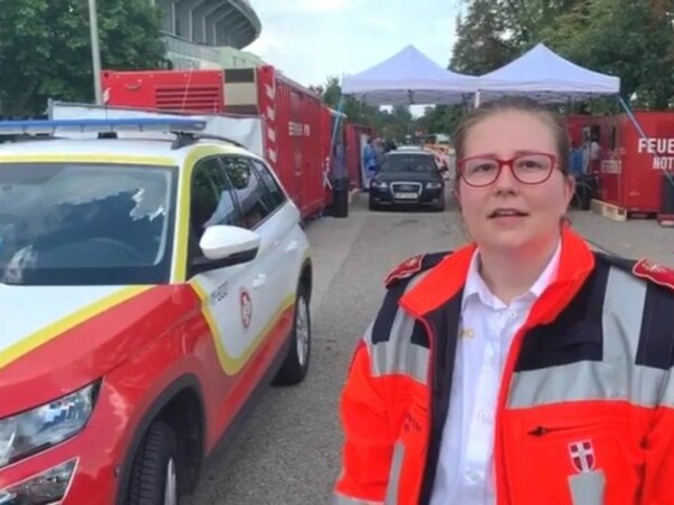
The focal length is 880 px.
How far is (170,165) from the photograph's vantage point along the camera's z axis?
4.11 meters

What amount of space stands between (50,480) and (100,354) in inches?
17.6

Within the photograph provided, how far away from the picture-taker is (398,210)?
21494 millimetres

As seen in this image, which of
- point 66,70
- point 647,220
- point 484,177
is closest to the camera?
point 484,177

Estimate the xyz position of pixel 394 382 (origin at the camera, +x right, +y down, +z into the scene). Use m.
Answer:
(0.12, 0.28, 1.86)

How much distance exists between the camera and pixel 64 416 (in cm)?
255

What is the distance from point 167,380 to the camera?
311cm

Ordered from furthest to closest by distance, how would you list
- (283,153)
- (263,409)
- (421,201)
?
(421,201) > (283,153) > (263,409)

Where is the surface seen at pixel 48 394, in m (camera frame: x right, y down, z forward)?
(-0.83, 0.41, 2.53)

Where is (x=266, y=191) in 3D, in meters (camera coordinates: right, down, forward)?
(-0.46, -0.39, 5.71)

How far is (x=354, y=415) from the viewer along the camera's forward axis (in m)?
1.94

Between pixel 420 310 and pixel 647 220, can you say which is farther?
pixel 647 220

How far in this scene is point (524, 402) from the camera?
5.37 feet

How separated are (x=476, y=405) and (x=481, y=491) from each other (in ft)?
0.56

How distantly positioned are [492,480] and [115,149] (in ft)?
10.2

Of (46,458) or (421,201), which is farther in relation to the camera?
(421,201)

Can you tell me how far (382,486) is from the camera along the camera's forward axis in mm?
1918

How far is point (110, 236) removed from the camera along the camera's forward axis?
3.75m

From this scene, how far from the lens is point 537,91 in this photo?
58.3ft

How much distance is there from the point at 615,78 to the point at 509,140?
699 inches

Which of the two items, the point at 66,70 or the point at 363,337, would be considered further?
the point at 66,70

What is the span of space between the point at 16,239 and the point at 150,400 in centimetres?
122

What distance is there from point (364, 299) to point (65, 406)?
6.78 metres
